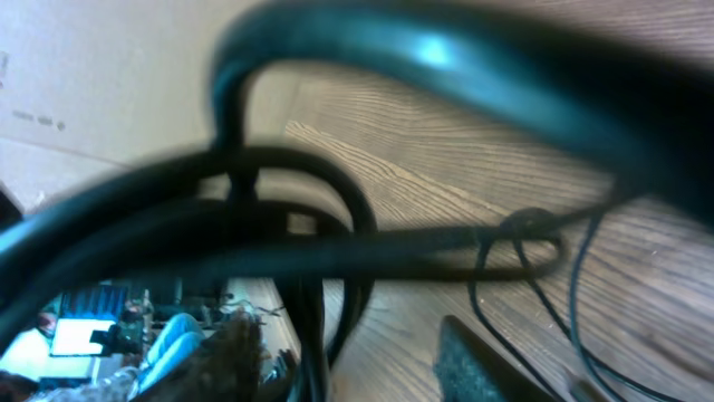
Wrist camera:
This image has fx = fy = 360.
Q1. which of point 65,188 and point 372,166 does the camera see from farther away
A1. Point 65,188.

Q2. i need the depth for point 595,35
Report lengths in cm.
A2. Approx. 30.0 cm.

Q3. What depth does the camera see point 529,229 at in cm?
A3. Approx. 31.0 cm.

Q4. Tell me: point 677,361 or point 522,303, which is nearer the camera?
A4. Point 677,361.

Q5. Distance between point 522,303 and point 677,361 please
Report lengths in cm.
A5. Approx. 10.1 cm.

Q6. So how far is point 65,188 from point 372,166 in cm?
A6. Approx. 68.7 cm.

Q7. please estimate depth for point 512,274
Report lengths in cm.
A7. Approx. 31.3 cm.

